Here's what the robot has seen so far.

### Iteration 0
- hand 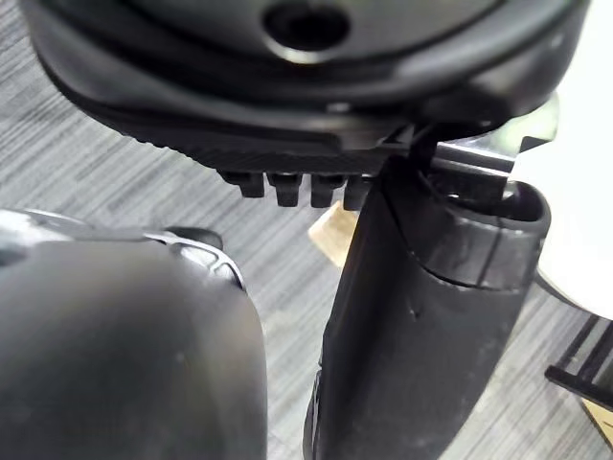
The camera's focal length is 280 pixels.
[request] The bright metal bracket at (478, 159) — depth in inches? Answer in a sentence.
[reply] The camera's distance to the bright metal bracket at (478, 159) comes out to 2.2 inches.
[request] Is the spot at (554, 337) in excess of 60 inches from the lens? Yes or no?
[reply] no
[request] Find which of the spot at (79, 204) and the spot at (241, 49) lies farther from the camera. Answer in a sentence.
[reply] Of the spot at (79, 204) and the spot at (241, 49), the one farther from the camera is the spot at (79, 204).

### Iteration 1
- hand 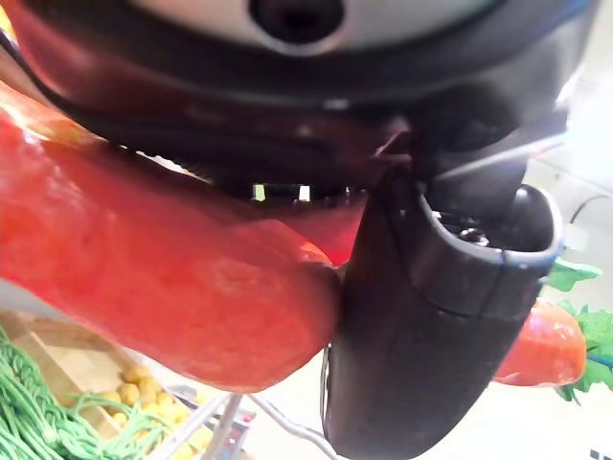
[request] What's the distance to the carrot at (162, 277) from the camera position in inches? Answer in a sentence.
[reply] Measured from the camera, the carrot at (162, 277) is 2.5 inches away.
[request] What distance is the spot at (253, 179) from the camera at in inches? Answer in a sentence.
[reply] Measured from the camera, the spot at (253, 179) is 2.8 inches away.

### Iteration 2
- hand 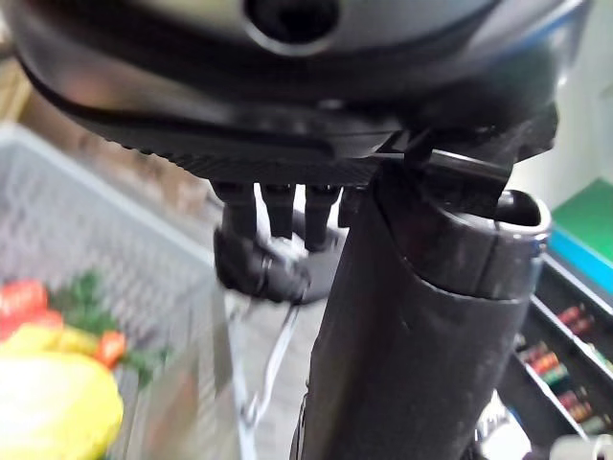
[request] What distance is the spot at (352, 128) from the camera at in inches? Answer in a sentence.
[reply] The distance between the lens and the spot at (352, 128) is 1.9 inches.
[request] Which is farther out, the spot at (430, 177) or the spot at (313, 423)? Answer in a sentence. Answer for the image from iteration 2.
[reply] Measured from the camera, the farther of the spot at (430, 177) and the spot at (313, 423) is the spot at (313, 423).
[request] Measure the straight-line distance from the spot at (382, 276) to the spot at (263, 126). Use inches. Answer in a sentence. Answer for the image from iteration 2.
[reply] From the spot at (382, 276) to the spot at (263, 126) it is 1.4 inches.
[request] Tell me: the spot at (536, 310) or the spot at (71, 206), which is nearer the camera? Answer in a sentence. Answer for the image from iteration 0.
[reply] Looking at the spot at (536, 310) and the spot at (71, 206), the camera sits closer to the spot at (71, 206).
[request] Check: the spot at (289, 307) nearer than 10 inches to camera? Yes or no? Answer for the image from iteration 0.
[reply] no
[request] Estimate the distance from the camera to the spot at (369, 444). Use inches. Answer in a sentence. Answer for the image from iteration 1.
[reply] The spot at (369, 444) has a depth from the camera of 2.8 inches.
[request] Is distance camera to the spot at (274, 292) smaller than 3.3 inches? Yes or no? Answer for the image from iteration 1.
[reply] yes
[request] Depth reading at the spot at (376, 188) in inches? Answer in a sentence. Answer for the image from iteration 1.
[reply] The camera sees the spot at (376, 188) at a depth of 2.4 inches.
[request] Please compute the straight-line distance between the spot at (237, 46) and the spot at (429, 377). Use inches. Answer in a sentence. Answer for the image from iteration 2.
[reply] The distance from the spot at (237, 46) to the spot at (429, 377) is 2.5 inches.
